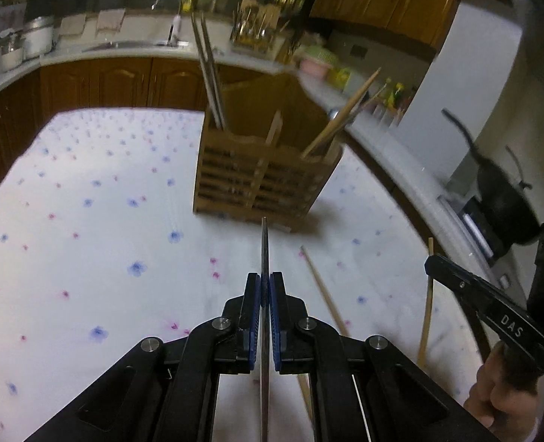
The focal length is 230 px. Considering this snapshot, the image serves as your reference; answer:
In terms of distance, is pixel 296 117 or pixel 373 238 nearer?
pixel 296 117

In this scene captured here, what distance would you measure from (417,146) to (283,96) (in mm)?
779

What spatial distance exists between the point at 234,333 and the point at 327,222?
0.295 metres

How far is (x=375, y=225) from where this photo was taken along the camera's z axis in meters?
0.399

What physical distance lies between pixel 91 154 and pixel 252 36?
4.505 ft

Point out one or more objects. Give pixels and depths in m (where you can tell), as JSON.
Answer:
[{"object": "thin metal chopstick", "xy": [265, 244]}, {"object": "flower-print tablecloth", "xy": [85, 218], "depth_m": 0.211}, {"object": "kitchen counter", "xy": [123, 50], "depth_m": 0.722}, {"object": "slatted wooden utensil holder", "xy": [262, 181], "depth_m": 0.254}, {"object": "black pot", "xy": [505, 196]}]

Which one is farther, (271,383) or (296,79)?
(296,79)

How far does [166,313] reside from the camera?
186 mm

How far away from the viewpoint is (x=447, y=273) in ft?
0.469

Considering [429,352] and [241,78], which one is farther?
[241,78]

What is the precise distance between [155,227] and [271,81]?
0.214m

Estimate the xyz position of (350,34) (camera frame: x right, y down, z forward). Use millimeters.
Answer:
(628, -1434, 1273)

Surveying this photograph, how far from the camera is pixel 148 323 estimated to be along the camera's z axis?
172 millimetres

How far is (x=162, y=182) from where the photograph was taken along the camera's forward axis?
0.295 meters

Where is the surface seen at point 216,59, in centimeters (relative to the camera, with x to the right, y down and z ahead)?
(-26.7, -81.1, 93.0)

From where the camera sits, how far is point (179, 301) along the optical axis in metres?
0.199

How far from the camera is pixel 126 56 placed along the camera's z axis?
74.1cm

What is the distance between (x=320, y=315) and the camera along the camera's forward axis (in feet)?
0.789
